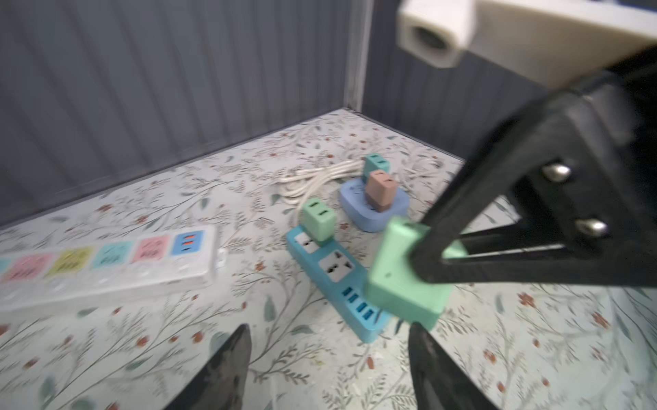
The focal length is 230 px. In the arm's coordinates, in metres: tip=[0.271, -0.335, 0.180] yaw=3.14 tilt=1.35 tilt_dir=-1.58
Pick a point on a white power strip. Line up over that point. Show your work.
White power strip: pixel (106, 270)
Spot straight below the gripper: below the image
Gap right in the image ≈ -0.250 m
Gap up in the image ≈ 0.123 m
Image right, in the arm's axes = (cos(yaw), sin(yaw)) = (cos(3.14), sin(3.14)) = (-1.000, 0.002)
Image up, in the arm's axes = (-sin(yaw), cos(yaw)) = (-0.002, -1.000)
Move = gap right × image right + gap up × image up = -0.250 × (-1.000, 0.002) + 0.123 × (-0.002, -1.000) = (0.250, -0.123) m
Goal = tip + move = (0.271, -0.335) + (0.250, -0.123) = (0.521, -0.458) m
Length of the move = √(0.250² + (-0.123)²) = 0.279 m
Already lined up (within 0.02 m)? 0.279 ≥ 0.02, so no
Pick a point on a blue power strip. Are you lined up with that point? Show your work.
Blue power strip: pixel (338, 280)
Spot straight below the gripper: below the image
Gap right in the image ≈ 0.017 m
Gap up in the image ≈ 0.114 m
Image right, in the arm's axes = (cos(yaw), sin(yaw)) = (cos(3.14), sin(3.14)) = (-1.000, 0.002)
Image up, in the arm's axes = (-sin(yaw), cos(yaw)) = (-0.002, -1.000)
Move = gap right × image right + gap up × image up = 0.017 × (-1.000, 0.002) + 0.114 × (-0.002, -1.000) = (-0.017, -0.114) m
Goal = tip + move = (0.271, -0.335) + (-0.017, -0.114) = (0.254, -0.449) m
Length of the move = √((-0.017)² + (-0.114)²) = 0.115 m
Lined up (within 0.02 m)? 0.115 ≥ 0.02, so no
